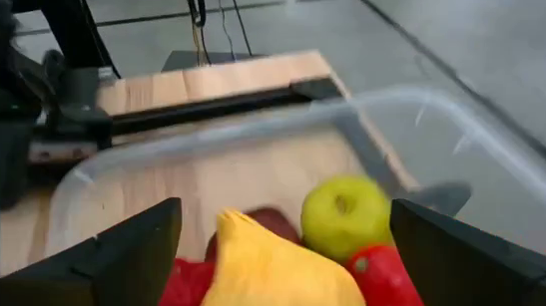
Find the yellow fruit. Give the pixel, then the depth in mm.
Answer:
[276, 280], 137 mm

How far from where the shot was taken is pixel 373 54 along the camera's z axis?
84.25 inches

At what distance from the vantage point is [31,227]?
1.035 ft

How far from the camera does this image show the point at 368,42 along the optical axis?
2242 mm

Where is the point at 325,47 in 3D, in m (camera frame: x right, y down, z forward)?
(0.350, -0.708, 2.188)

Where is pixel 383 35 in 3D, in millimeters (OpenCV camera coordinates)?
(772, -825, 2304)

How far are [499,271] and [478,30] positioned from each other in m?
2.855

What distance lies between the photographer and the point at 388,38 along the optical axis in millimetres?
2274

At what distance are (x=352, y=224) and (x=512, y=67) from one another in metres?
2.418

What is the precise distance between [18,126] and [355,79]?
1.948m

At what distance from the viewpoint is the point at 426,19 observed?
2463 millimetres

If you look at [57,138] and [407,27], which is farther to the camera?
[407,27]

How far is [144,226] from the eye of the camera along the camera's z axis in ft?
0.262

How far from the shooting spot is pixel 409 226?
9.7cm

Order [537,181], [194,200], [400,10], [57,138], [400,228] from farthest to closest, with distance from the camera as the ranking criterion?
[400,10] → [194,200] → [57,138] → [537,181] → [400,228]

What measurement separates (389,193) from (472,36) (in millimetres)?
2498

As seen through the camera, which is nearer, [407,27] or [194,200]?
[194,200]

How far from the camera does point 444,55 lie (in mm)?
2154
